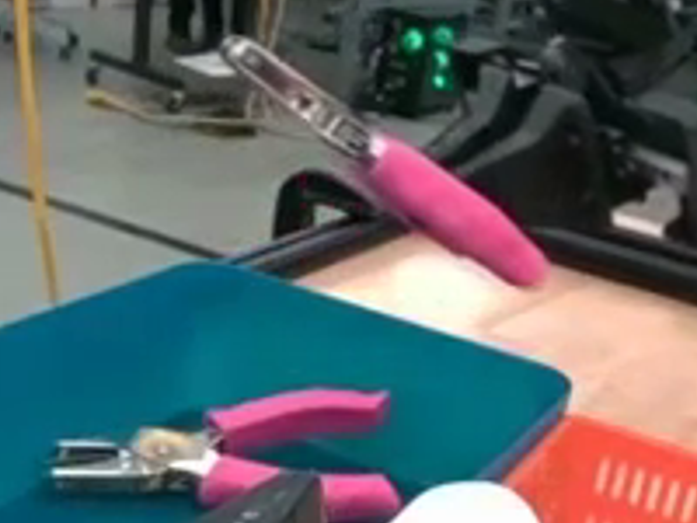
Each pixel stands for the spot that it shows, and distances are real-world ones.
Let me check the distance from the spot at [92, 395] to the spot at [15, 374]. 4.3 centimetres.
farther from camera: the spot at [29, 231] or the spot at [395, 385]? The spot at [29, 231].
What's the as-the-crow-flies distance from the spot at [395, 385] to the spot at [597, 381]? 20.6 centimetres.
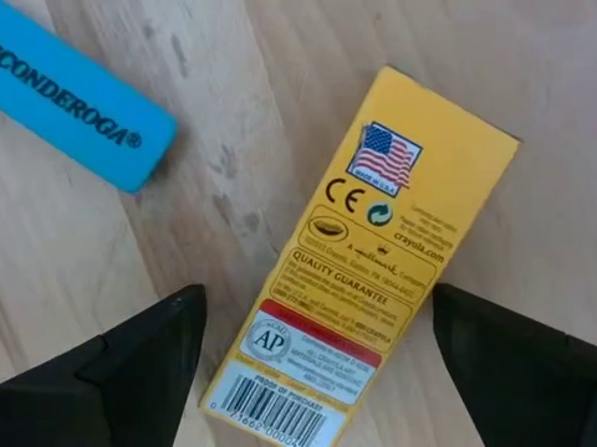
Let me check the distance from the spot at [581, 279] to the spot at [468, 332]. 4.3 centimetres.
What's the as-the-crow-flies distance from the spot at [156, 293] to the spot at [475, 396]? 8.0 centimetres.
